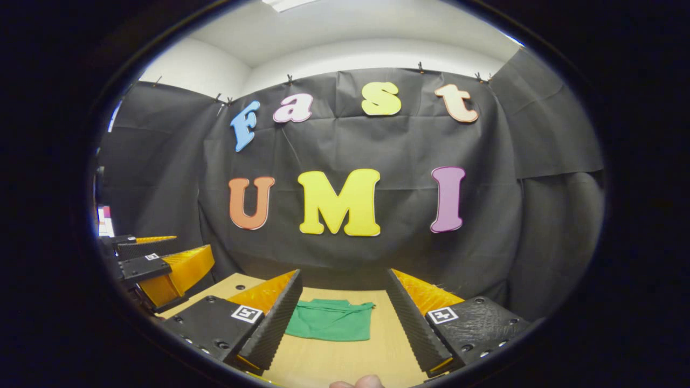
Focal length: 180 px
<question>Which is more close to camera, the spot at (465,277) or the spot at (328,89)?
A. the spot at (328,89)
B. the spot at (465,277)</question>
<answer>B</answer>
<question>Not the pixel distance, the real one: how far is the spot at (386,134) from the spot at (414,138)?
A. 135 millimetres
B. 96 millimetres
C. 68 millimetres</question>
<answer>A</answer>
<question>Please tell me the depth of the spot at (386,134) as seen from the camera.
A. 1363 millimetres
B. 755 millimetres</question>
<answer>B</answer>
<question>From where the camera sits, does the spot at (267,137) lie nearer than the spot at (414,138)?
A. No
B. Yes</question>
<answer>A</answer>
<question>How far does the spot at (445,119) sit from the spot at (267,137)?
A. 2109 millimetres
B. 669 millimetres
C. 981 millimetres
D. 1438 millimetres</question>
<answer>C</answer>
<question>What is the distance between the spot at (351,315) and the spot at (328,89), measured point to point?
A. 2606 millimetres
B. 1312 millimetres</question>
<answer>B</answer>
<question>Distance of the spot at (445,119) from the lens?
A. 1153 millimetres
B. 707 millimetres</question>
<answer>B</answer>
